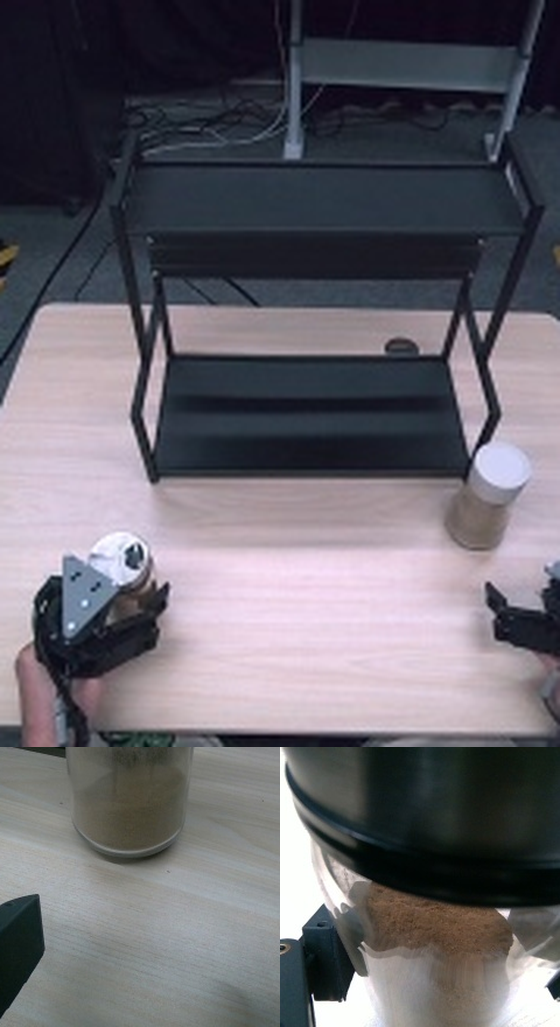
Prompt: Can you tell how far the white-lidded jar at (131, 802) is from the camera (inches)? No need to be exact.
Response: 4

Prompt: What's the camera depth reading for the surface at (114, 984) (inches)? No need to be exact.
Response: 4

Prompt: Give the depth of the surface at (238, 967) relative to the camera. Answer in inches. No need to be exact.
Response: 4

